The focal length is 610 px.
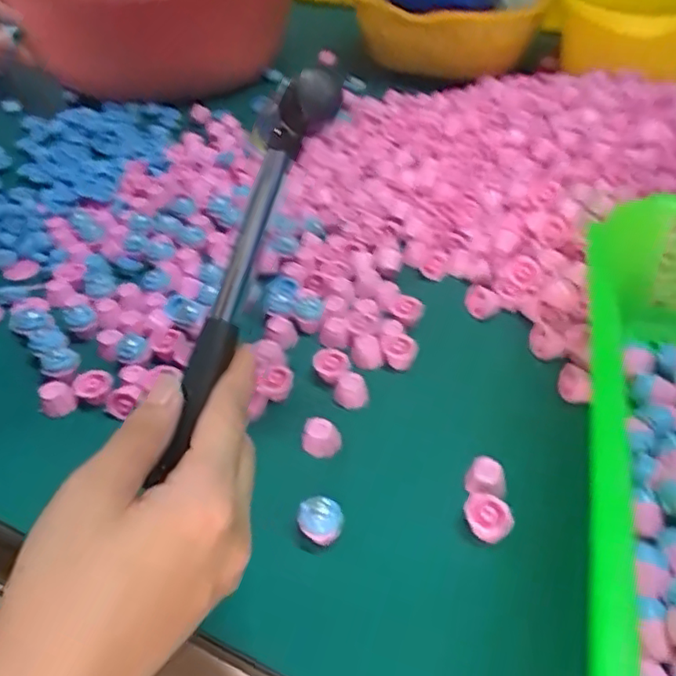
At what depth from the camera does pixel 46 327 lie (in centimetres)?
40.0

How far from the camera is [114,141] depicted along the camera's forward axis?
1.992 ft

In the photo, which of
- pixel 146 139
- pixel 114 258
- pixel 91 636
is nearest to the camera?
pixel 91 636

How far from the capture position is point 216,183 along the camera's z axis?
1.764 feet

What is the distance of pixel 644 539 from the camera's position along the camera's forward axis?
282 mm

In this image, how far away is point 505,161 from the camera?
498mm

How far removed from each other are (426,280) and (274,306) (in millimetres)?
116

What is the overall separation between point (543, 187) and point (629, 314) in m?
0.110

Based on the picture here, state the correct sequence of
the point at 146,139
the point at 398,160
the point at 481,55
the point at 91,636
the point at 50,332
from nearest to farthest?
1. the point at 91,636
2. the point at 50,332
3. the point at 398,160
4. the point at 146,139
5. the point at 481,55

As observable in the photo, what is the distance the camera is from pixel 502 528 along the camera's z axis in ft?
0.970

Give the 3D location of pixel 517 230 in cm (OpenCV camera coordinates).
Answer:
(12.9, -7.7, 44.1)

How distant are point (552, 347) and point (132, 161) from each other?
15.89 inches

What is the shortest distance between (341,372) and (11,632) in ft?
0.729

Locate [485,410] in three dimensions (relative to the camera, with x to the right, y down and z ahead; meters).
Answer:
(0.089, 0.044, 0.369)

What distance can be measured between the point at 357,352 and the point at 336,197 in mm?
184

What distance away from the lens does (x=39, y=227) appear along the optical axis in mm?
492

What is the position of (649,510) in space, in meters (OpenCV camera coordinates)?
(0.147, 0.081, 0.290)

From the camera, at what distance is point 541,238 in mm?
435

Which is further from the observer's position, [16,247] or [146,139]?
[146,139]

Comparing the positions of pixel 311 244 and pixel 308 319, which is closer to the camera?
pixel 308 319

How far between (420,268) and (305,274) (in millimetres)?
87

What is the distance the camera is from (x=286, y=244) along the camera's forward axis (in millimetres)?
458

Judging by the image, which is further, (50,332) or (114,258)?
(114,258)
